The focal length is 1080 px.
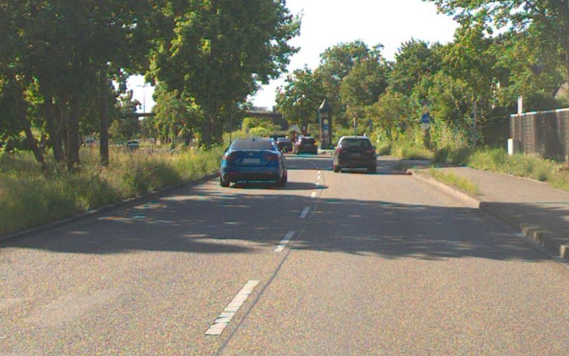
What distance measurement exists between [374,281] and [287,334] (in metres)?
3.10

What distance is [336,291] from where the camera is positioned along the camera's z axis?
35.6ft

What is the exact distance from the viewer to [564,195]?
76.5 feet

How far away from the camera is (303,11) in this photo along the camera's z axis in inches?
2905

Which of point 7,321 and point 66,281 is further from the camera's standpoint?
point 66,281

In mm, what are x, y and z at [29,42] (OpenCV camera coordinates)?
(-5218, -2671, 23073)

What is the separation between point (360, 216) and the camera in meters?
20.7

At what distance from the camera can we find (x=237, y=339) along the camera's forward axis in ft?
27.3

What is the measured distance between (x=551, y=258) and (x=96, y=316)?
648cm

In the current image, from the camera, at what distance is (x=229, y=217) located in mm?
20782

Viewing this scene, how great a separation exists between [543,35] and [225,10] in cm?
2933

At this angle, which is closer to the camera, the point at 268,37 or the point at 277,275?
the point at 277,275

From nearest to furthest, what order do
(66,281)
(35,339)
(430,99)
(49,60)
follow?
(35,339)
(66,281)
(49,60)
(430,99)

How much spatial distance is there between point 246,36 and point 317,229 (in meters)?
41.3

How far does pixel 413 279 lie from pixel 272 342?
12.0 ft

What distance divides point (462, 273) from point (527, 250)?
281cm

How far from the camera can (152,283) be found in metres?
11.6

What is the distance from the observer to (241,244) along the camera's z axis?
15.5 meters

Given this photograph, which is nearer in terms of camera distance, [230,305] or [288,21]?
[230,305]

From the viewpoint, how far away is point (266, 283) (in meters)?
11.3

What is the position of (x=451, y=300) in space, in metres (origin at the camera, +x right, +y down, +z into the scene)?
(1.58, 1.11, 10.21)

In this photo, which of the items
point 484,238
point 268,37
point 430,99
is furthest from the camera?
point 430,99

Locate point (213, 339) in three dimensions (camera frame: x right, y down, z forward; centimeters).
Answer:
(-52, 115, 829)
